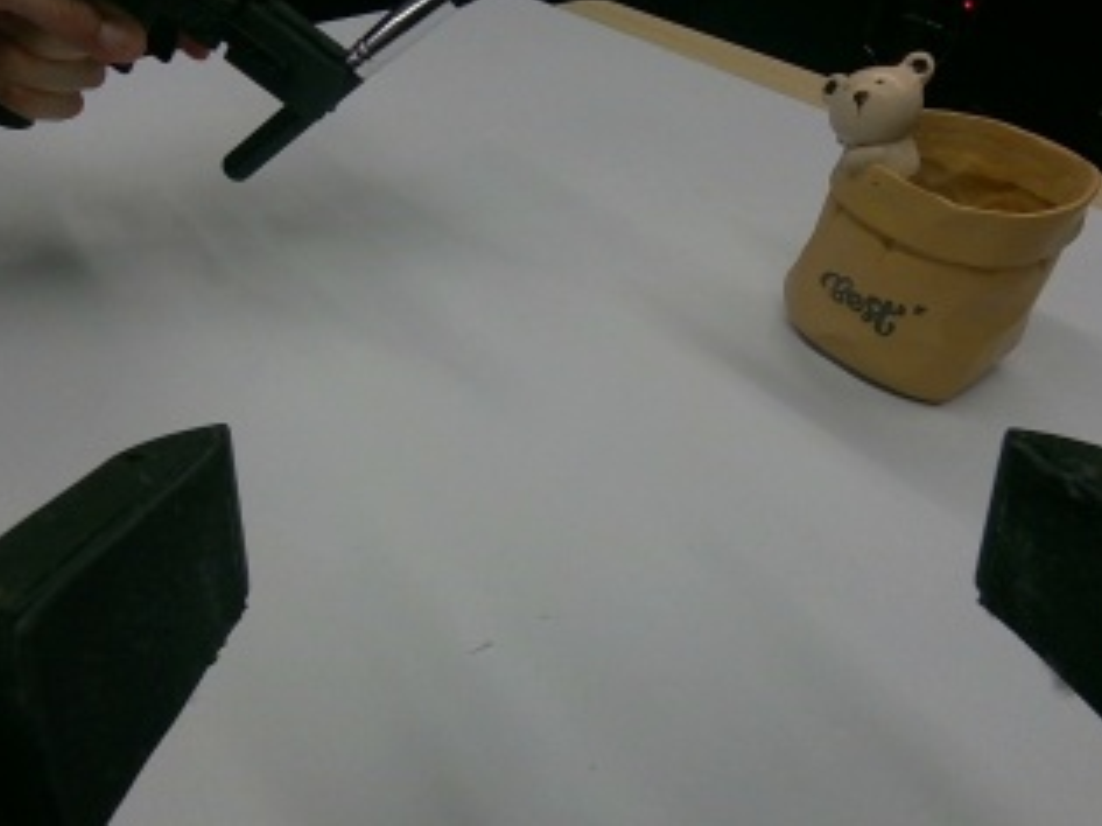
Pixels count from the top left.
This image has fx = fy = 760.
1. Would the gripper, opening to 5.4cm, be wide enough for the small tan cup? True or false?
false
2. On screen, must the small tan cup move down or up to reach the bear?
up
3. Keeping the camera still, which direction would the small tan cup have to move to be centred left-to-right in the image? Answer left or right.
left
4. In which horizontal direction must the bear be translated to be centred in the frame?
left
